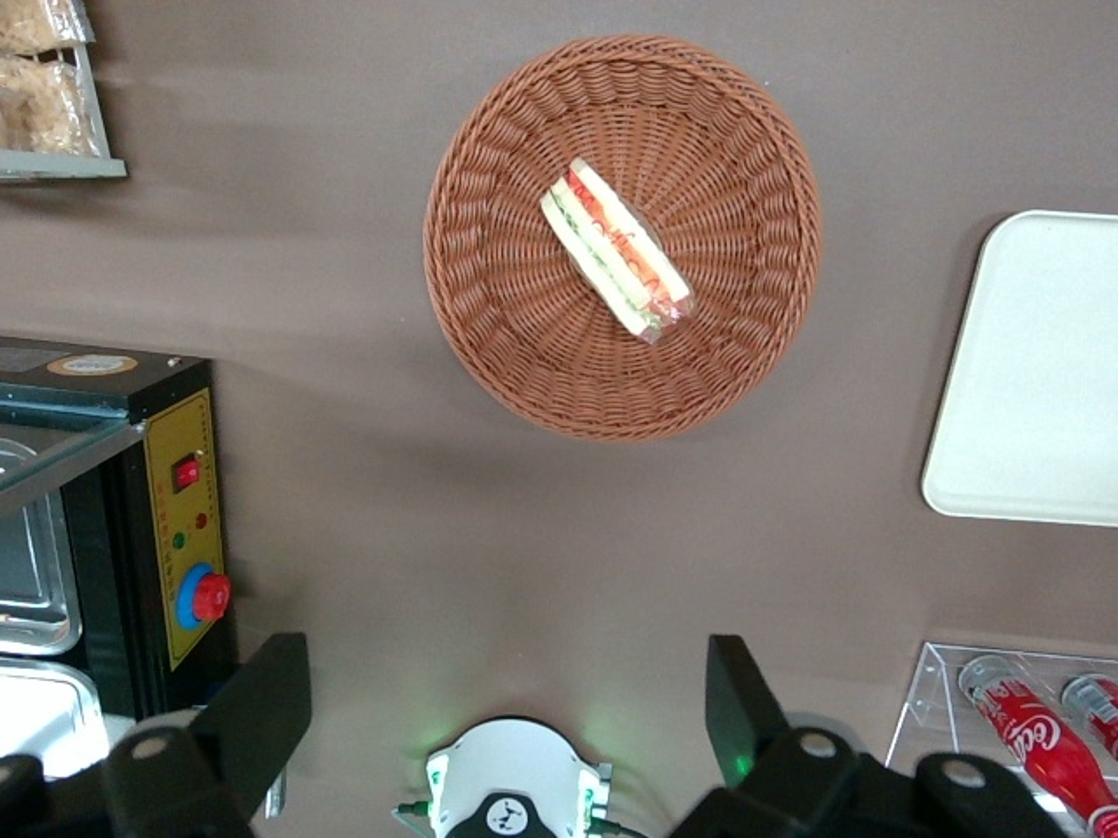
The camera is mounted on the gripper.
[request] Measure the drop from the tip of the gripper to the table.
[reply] ~43.6 cm
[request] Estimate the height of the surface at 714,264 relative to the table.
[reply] ~1.7 cm
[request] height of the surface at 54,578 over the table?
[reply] ~11.8 cm
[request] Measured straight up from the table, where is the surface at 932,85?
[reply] ~0.0 cm
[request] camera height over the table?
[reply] ~57.1 cm
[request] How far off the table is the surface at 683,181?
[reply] ~1.8 cm
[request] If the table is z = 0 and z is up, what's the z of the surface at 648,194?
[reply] ~2.4 cm
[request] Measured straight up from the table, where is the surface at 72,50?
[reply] ~1.7 cm
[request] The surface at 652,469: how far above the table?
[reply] ~0.0 cm
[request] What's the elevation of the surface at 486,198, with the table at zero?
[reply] ~1.8 cm
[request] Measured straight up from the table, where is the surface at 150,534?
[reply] ~11.6 cm
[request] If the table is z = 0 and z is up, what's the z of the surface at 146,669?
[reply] ~12.7 cm
